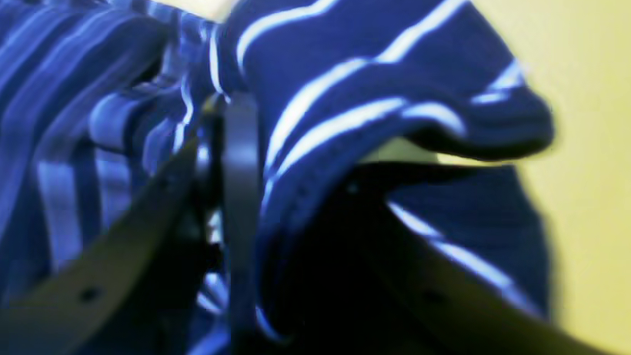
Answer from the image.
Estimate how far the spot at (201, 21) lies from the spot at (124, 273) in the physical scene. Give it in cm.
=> That's roughly 21.2 centimetres.
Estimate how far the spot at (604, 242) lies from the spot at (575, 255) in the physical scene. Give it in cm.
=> That's roughly 2.1 centimetres.
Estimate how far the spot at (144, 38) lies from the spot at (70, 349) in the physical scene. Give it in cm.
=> That's roughly 19.4 centimetres.
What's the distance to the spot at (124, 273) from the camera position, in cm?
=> The spot at (124, 273) sits about 5.8 centimetres away.
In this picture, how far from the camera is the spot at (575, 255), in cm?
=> It's roughly 28.8 centimetres from the lens.
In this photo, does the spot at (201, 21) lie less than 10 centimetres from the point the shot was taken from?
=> no
